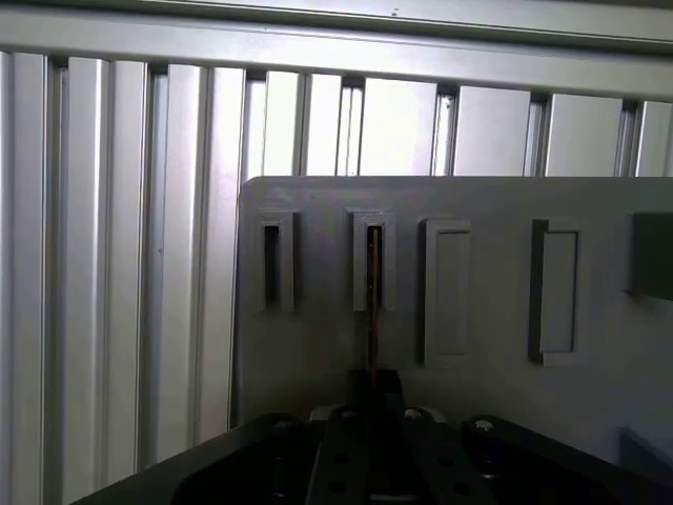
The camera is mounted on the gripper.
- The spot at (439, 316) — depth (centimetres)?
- 16.2 centimetres
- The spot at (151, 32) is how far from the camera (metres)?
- 0.164 metres
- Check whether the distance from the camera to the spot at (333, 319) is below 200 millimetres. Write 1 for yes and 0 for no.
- 1
